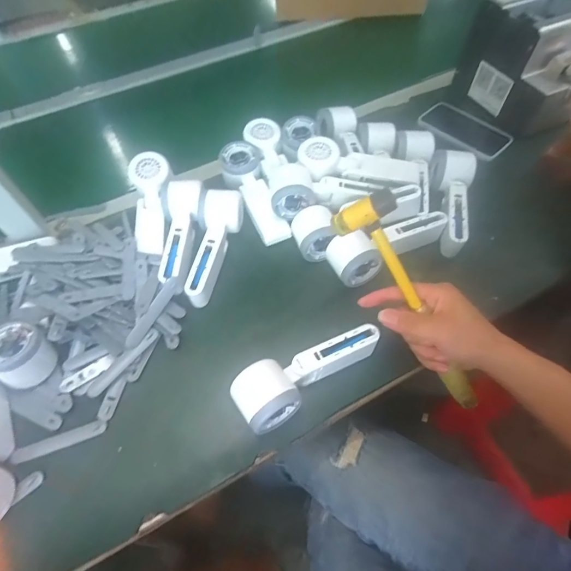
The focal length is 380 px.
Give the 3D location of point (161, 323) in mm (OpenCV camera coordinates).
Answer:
(-144, 44, 446)

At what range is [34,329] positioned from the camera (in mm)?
412

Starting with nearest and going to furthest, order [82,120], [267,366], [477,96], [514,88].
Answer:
[267,366] → [514,88] → [477,96] → [82,120]

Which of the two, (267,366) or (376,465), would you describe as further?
(376,465)

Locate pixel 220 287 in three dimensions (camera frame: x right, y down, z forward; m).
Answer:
(-0.084, 0.002, 0.494)

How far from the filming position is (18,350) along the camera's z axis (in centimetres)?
39.8

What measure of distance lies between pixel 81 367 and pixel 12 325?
0.083 metres

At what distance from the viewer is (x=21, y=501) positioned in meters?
0.359

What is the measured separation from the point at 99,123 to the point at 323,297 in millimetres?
989

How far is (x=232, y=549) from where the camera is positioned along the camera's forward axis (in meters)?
0.705

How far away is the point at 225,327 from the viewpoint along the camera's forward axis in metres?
0.476

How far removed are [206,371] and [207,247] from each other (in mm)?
153

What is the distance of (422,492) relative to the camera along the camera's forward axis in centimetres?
43.7

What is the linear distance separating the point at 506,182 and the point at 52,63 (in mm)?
1171

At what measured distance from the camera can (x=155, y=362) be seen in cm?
43.5

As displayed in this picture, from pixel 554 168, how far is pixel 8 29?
1183 mm

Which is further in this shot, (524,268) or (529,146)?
(529,146)

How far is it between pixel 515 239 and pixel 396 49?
66.2 centimetres

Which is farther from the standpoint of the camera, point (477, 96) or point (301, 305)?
point (477, 96)

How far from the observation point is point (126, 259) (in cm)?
48.5

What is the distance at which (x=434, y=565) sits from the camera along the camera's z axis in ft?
1.367

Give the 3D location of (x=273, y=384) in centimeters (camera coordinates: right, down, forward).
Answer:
(-1.2, 9.7, 37.8)

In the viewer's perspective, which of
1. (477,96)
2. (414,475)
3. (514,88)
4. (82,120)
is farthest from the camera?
(82,120)
